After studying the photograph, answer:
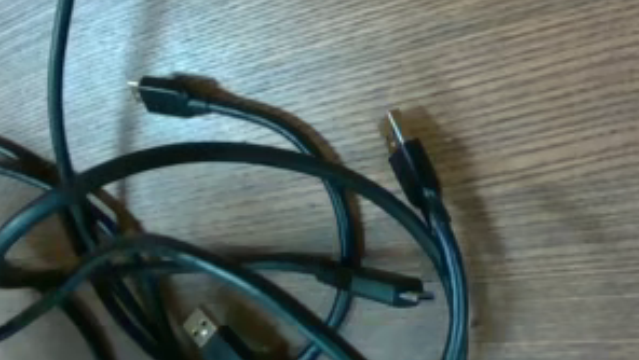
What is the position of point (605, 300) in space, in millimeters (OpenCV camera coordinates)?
(88, 37, 220)

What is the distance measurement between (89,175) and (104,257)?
3.4cm

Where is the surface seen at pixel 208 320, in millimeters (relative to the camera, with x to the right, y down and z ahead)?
(-44, 55, 275)

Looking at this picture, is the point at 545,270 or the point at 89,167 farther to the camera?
the point at 89,167

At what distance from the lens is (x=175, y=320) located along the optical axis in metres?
0.29

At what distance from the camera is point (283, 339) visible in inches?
10.61

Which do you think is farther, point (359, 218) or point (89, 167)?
point (89, 167)

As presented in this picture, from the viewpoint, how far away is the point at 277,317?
0.27 metres

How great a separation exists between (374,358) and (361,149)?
77 millimetres

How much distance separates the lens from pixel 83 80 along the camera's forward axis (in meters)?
0.29

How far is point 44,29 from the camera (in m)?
0.29

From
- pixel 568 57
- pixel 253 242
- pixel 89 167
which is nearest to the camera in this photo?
pixel 568 57

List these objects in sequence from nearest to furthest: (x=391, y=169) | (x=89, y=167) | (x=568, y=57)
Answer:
(x=568, y=57), (x=391, y=169), (x=89, y=167)

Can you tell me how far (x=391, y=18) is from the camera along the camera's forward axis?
0.23 m

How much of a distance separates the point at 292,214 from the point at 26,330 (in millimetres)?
157

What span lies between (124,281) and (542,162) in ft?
0.57

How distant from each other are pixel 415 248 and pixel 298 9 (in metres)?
0.09

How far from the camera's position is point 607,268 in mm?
218

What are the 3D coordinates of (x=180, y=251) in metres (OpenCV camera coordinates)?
(-0.052, 0.026, 0.257)

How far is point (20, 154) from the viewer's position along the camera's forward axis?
1.008ft

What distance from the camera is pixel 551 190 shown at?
8.66 inches

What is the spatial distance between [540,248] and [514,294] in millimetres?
18

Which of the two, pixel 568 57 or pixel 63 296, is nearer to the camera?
pixel 568 57
